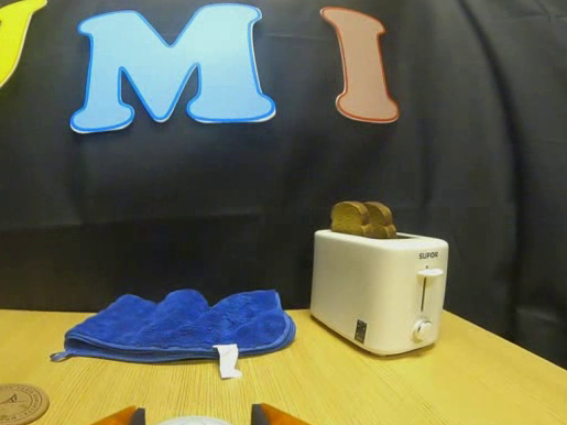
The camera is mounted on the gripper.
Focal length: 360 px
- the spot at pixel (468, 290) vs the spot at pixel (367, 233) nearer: the spot at pixel (367, 233)
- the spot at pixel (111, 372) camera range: 326 mm
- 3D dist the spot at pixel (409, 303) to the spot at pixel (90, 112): 619 mm
